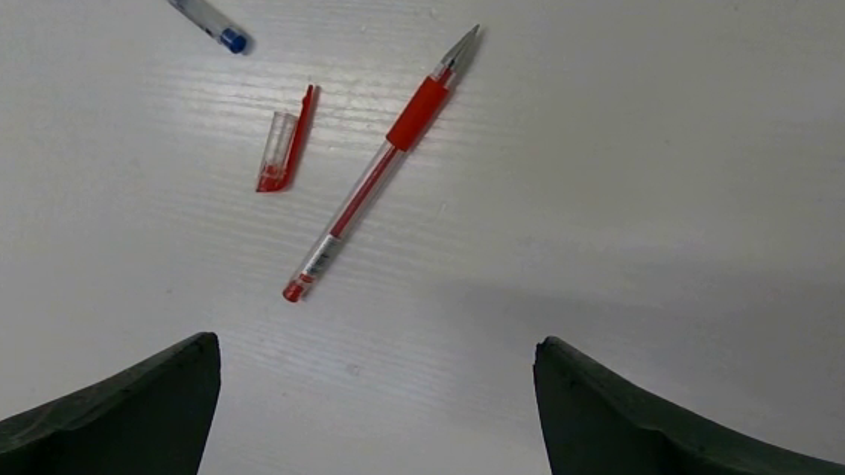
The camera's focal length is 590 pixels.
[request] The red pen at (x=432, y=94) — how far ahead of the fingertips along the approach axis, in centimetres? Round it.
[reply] approximately 11 centimetres
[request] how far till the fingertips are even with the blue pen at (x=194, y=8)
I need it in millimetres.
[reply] approximately 164 millimetres
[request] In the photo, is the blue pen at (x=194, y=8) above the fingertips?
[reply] yes
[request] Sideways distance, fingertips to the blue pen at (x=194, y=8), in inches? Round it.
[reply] 3 inches to the left
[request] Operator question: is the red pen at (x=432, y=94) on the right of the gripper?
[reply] yes
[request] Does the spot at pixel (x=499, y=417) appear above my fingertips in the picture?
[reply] no
